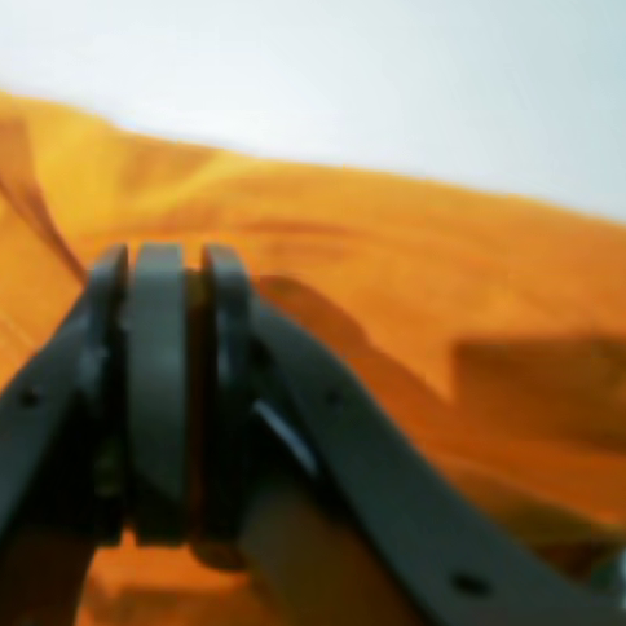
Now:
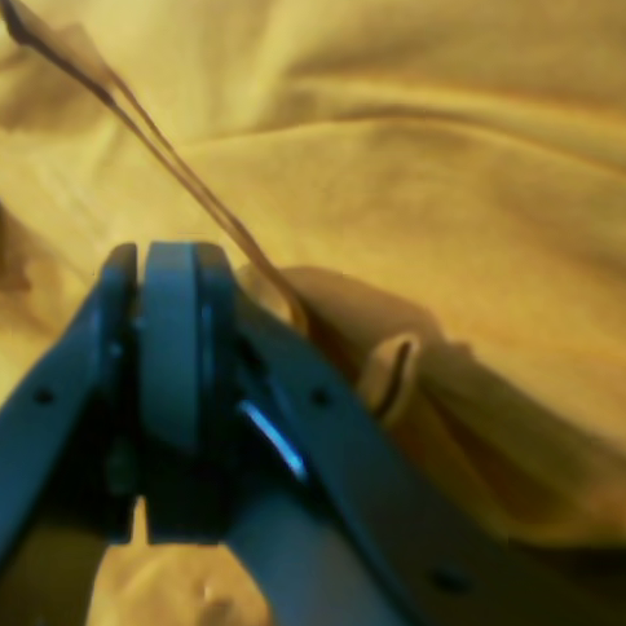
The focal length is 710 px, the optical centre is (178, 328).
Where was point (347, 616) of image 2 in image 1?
on the gripper
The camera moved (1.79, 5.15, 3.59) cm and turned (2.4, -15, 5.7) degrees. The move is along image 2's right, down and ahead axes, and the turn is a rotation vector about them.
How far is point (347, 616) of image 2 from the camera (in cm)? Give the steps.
In image 1: it moves with the camera, so can't triangulate
Estimated depth ≈ 6.7 cm
